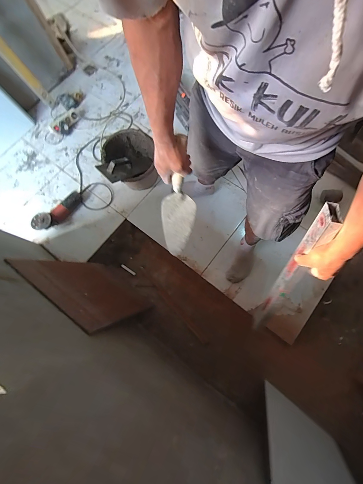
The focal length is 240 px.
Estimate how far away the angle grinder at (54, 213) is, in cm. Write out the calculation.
Edge pixels: (32, 227), (82, 196)
Physical span ≈ 30.1 cm
Span in pixels = √((82 - 32)² + (227 - 196)²) = 59 px
Depth = focal length · physical span / span in pixels = 240 · 30.1 / 59 = 122.4 cm
